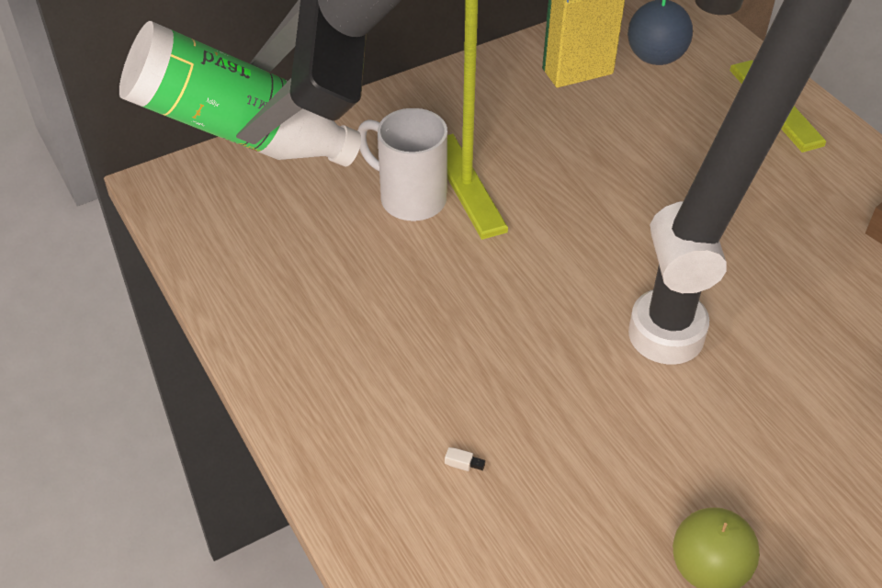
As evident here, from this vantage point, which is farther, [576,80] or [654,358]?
[576,80]

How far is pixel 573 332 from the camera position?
1097mm

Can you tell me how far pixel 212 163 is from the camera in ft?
4.123

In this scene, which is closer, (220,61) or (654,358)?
(220,61)

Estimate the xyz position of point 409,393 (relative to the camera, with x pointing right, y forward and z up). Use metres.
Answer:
(-0.030, 1.048, -0.093)

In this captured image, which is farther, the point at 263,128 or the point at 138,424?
the point at 138,424

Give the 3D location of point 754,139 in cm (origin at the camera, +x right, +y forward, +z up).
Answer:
(24.6, 87.8, 12.1)

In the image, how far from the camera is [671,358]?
1060 mm

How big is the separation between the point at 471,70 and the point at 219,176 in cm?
32.2

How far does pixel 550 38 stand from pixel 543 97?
0.192m

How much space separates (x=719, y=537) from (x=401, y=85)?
69.8 cm

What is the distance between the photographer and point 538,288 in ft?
3.724

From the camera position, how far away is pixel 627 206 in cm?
121.4

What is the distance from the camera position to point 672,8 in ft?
3.735

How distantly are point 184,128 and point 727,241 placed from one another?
0.607m

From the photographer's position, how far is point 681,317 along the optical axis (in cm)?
103.8

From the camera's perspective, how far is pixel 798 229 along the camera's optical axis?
119.1 cm
